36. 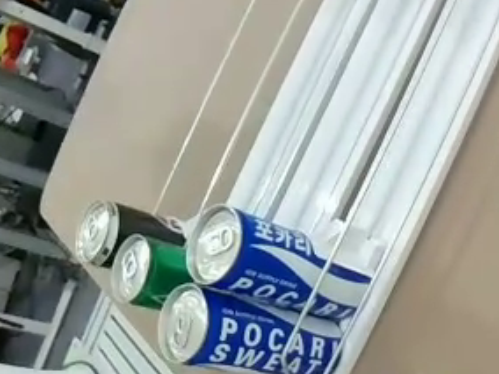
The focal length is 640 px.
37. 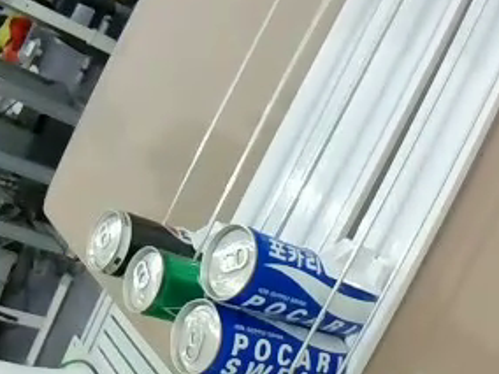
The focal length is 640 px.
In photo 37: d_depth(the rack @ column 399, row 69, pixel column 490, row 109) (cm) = 8.6
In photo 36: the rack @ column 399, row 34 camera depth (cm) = 52.2
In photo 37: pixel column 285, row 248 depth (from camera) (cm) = 41.8
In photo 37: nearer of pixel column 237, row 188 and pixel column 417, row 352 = pixel column 417, row 352
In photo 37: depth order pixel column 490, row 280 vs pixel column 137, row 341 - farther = pixel column 137, row 341
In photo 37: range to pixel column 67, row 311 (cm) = 276.5
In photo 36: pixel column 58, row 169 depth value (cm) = 100.1
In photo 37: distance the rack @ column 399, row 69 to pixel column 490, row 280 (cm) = 20.8
